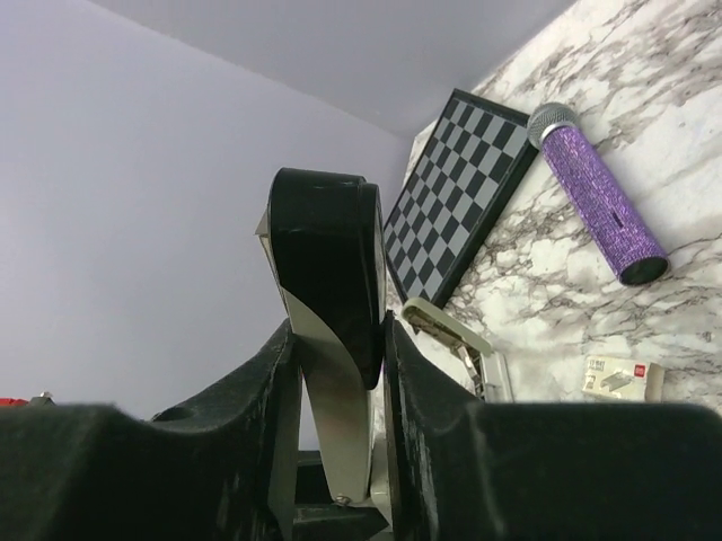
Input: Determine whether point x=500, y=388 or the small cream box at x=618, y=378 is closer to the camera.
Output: The small cream box at x=618, y=378.
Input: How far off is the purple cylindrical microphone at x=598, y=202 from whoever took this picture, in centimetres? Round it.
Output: The depth is 37cm.
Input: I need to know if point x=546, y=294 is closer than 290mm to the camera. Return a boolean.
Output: false
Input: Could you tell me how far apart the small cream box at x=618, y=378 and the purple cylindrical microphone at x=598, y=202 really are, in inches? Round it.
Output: It comes to 6in.
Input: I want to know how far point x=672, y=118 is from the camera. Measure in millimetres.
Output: It's about 369mm away.
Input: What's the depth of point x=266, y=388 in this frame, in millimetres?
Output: 91mm from the camera.
